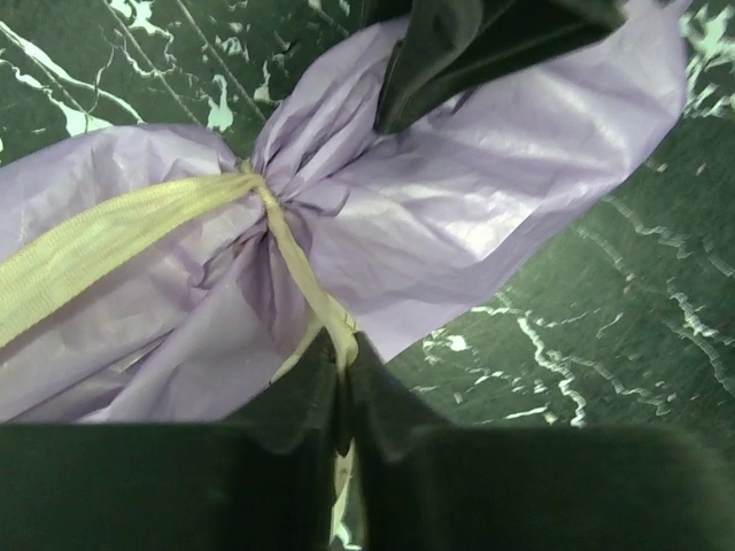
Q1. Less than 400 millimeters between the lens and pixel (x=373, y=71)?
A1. yes

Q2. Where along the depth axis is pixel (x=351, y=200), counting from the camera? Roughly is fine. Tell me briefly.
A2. Pixel (x=351, y=200) has a depth from the camera of 158 millimeters.

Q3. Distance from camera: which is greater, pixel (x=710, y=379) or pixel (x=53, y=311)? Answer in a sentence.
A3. Between pixel (x=710, y=379) and pixel (x=53, y=311), the greater distance from the camera belongs to pixel (x=710, y=379).

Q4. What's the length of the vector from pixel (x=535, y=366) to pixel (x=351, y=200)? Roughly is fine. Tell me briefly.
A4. Going straight from pixel (x=535, y=366) to pixel (x=351, y=200) covers 115 millimeters.

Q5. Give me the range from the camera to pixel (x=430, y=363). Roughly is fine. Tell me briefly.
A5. The camera is separated from pixel (x=430, y=363) by 209 millimeters.

